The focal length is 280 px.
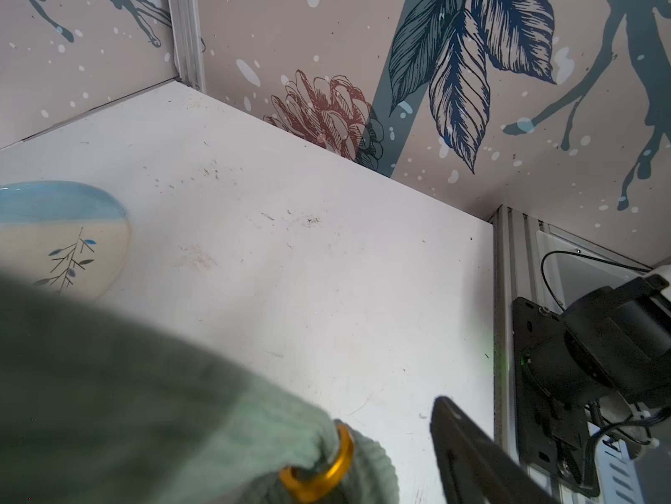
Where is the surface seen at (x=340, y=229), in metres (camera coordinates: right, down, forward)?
(0.005, -0.032, 0.429)

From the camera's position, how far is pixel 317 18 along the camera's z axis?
48.8cm

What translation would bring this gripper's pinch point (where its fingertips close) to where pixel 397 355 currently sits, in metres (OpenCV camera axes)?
(0.076, 0.060, 0.233)

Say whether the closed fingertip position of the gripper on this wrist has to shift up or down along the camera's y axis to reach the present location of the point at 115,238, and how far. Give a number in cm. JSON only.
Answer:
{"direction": "up", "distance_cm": 6.4}

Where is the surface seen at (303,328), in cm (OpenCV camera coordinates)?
(-3.8, 8.0, 31.9)

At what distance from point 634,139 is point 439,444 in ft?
1.93

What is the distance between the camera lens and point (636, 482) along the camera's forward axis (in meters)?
0.30

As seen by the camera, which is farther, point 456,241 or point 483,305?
point 456,241

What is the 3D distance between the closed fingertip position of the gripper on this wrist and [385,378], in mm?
234

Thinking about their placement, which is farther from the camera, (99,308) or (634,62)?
(634,62)

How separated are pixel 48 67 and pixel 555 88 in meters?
0.80

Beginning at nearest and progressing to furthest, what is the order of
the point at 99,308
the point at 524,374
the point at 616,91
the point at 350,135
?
the point at 99,308 → the point at 524,374 → the point at 616,91 → the point at 350,135

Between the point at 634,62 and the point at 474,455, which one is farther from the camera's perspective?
the point at 634,62

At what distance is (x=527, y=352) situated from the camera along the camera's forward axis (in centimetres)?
35.7

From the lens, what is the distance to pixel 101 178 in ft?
1.23

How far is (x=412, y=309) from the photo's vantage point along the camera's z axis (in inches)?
14.68

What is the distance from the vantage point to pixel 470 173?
56.5 cm

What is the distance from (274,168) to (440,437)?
45.8 cm

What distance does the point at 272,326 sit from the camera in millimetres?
310

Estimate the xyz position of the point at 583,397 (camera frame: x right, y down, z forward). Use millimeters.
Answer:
(250, 138, 308)

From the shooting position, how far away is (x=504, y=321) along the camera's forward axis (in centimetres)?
40.1

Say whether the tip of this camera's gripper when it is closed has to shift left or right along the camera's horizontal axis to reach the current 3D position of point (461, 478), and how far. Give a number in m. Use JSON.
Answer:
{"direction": "right", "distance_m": 0.040}

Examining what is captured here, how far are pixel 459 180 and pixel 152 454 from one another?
0.62 meters

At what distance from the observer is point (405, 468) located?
0.26 meters

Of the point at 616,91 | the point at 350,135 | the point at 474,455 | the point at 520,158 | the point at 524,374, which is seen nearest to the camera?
the point at 474,455

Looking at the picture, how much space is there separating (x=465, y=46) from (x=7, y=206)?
25.60 inches

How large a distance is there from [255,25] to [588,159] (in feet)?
2.06
